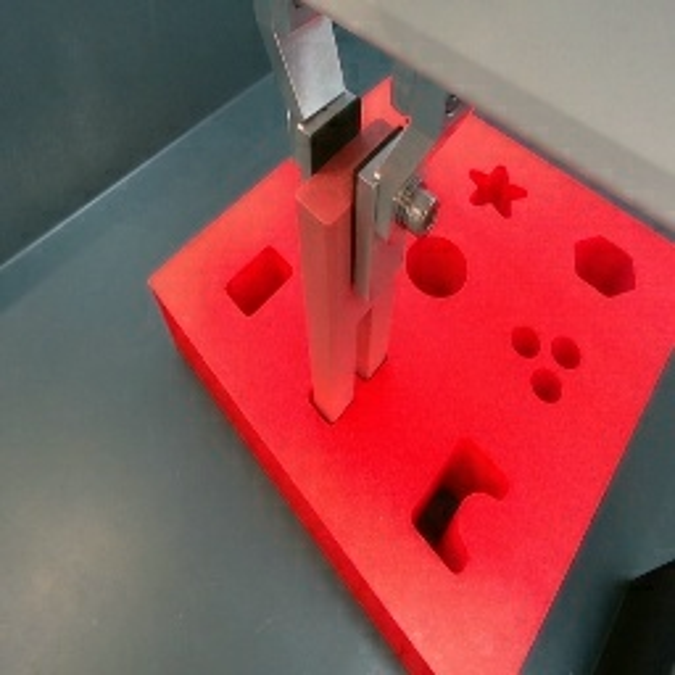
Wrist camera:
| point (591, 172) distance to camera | 64 mm. |
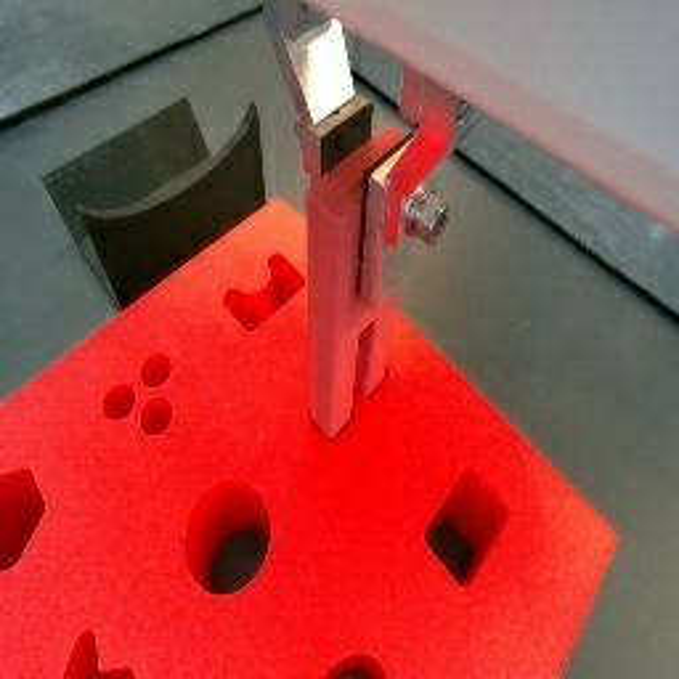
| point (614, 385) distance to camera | 273 mm. |
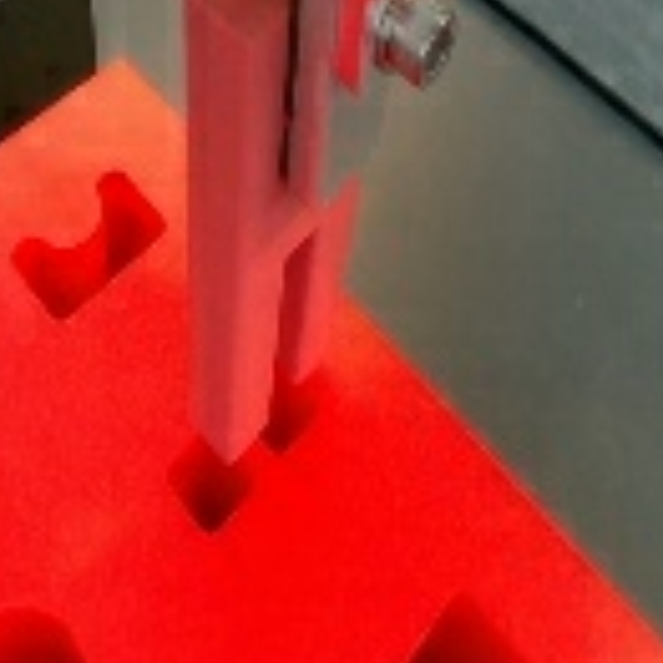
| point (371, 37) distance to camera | 120 mm. |
